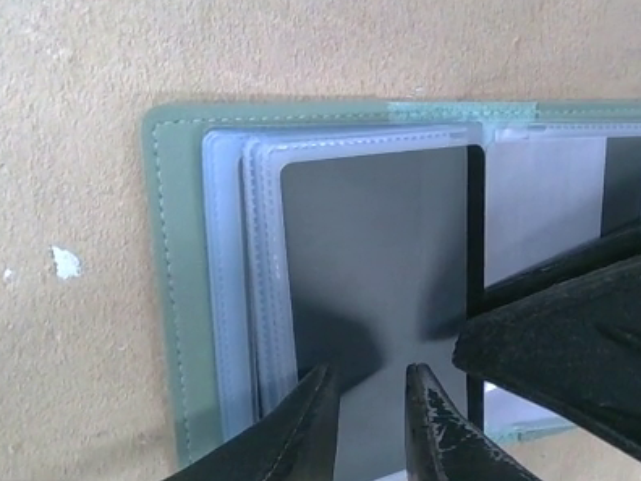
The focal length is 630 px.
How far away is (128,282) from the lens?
0.487 feet

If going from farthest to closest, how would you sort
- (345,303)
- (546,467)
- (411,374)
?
(546,467) → (345,303) → (411,374)

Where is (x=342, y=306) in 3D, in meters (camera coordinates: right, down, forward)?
(0.006, 0.016, 0.155)

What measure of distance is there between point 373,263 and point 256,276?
2.8 cm

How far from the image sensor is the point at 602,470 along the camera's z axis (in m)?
0.211

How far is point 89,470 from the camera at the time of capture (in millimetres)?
153

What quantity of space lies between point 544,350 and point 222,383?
78 mm

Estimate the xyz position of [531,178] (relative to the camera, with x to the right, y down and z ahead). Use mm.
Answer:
(58, -17, 168)

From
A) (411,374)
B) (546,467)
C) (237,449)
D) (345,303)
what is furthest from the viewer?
(546,467)

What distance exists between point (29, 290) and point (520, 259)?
4.74 inches

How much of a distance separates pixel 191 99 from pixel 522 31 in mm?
90

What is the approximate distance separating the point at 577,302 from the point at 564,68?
74 mm

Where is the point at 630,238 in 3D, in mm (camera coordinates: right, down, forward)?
(81, -1, 155)

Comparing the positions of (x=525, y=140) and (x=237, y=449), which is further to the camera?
(x=525, y=140)

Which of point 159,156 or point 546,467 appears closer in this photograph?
point 159,156

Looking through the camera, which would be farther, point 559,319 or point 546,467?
point 546,467

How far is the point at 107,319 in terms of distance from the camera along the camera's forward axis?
148mm

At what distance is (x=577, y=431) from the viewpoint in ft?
0.666

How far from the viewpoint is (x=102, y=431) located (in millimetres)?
152

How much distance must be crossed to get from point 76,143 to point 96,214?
15mm

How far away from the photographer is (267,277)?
0.491 feet

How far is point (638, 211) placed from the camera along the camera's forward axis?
17.9 centimetres

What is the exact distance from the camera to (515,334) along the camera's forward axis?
0.146 m
